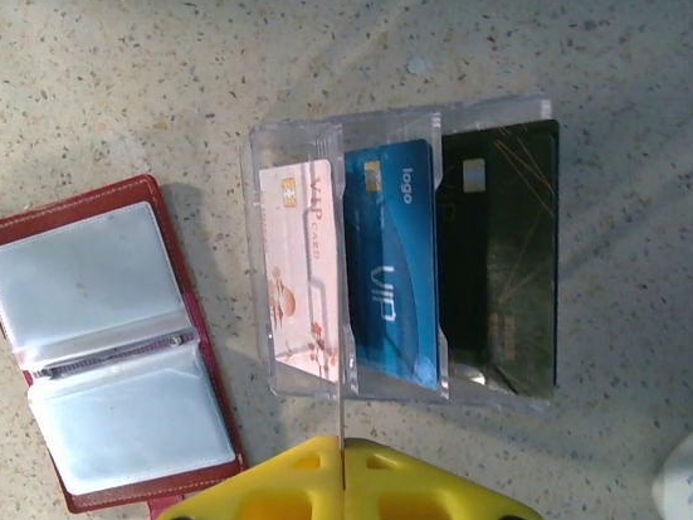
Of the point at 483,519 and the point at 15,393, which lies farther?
the point at 15,393

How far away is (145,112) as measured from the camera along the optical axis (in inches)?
8.98

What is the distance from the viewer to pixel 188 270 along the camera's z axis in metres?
0.236

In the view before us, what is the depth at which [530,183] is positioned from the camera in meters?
0.154

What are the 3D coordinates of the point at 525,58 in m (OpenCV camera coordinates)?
(0.075, -0.084, 0.209)

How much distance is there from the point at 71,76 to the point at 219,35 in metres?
0.074

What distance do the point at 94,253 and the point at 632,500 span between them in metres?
0.280

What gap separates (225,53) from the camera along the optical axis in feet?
0.726

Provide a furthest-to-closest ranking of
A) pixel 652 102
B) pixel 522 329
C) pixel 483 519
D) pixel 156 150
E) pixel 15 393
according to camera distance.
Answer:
pixel 15 393 → pixel 156 150 → pixel 652 102 → pixel 522 329 → pixel 483 519

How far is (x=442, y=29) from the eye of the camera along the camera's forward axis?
211 mm

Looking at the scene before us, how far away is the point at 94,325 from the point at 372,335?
13.9cm

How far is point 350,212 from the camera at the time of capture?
0.632ft

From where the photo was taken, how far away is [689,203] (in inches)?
8.28

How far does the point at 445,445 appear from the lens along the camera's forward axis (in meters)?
0.234

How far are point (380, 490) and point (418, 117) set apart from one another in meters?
0.124

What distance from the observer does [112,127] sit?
0.756 ft

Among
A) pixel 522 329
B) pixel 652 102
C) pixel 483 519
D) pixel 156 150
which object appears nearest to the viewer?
pixel 483 519

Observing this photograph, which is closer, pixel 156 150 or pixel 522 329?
pixel 522 329

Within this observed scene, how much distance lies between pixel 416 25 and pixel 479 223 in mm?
98

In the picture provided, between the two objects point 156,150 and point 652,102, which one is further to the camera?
point 156,150

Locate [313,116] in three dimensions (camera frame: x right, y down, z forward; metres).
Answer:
(-0.014, -0.063, 0.220)

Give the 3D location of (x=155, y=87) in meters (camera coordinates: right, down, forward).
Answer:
(-0.088, -0.079, 0.226)

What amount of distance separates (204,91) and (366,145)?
0.294 ft
